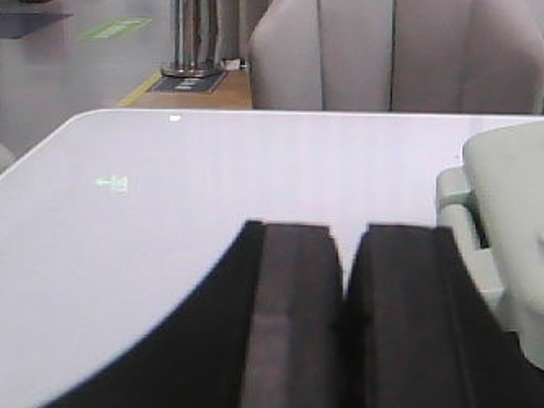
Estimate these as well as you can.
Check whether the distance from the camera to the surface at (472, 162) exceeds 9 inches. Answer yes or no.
yes
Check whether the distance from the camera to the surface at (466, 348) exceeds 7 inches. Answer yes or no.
no
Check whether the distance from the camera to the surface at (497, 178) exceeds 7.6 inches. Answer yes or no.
yes
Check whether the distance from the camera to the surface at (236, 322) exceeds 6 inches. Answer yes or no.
no
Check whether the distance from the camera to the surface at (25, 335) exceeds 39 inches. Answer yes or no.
no
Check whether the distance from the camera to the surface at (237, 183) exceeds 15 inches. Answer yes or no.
yes
